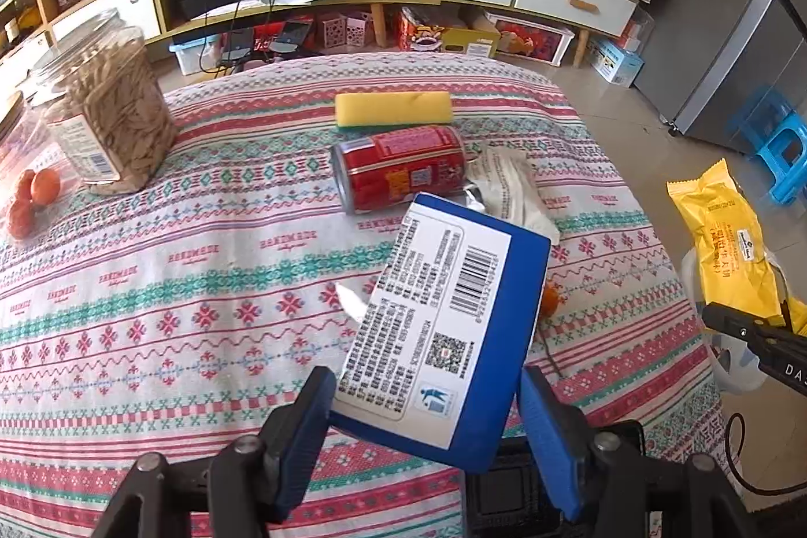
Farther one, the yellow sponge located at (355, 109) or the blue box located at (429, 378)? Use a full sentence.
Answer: Measured from the camera, the farther of the yellow sponge located at (355, 109) and the blue box located at (429, 378) is the yellow sponge.
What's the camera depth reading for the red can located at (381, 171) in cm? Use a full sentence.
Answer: Seen from the camera, the red can located at (381, 171) lies at a depth of 21.2 cm.
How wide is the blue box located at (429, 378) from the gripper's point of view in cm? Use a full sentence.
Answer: The width across the blue box located at (429, 378) works out to 5.5 cm.
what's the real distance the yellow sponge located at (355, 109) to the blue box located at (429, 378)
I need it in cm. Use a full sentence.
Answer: The actual distance between the yellow sponge located at (355, 109) and the blue box located at (429, 378) is close to 20.2 cm.
